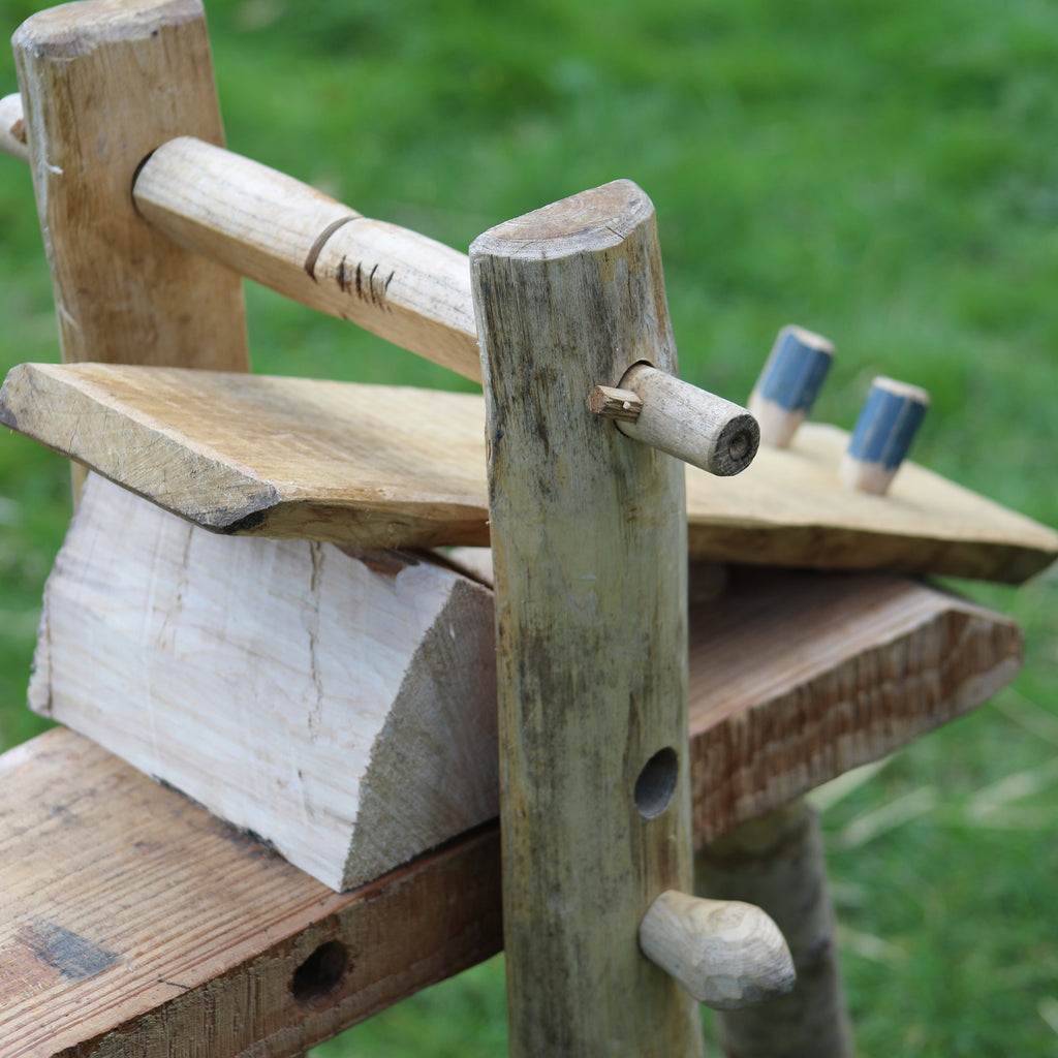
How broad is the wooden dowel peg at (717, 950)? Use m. For the wooden dowel peg at (717, 950), the width is 0.038 m.
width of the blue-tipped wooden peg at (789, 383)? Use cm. The width of the blue-tipped wooden peg at (789, 383) is 2.9 cm.
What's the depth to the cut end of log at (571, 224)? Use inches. From where the picture was taken, the cut end of log at (571, 224) is about 28.6 in away.
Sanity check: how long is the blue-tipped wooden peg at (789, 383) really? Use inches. The true length of the blue-tipped wooden peg at (789, 383), not its pixel size, is 2.2 in.
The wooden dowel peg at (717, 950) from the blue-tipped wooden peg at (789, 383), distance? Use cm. The blue-tipped wooden peg at (789, 383) lies at a distance from the wooden dowel peg at (717, 950) of about 34.4 cm.
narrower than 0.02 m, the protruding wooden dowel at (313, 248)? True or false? false
